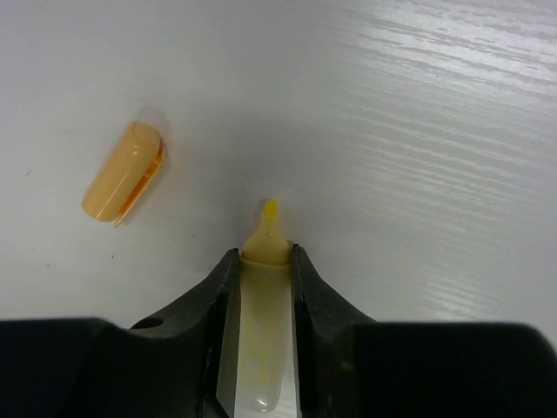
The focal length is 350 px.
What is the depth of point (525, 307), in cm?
14.3
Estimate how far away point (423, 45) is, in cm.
12.2
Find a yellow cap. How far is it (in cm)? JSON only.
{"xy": [136, 160], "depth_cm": 13.2}
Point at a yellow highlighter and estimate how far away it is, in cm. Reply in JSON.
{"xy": [265, 252], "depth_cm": 14.0}
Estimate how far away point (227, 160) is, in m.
0.144
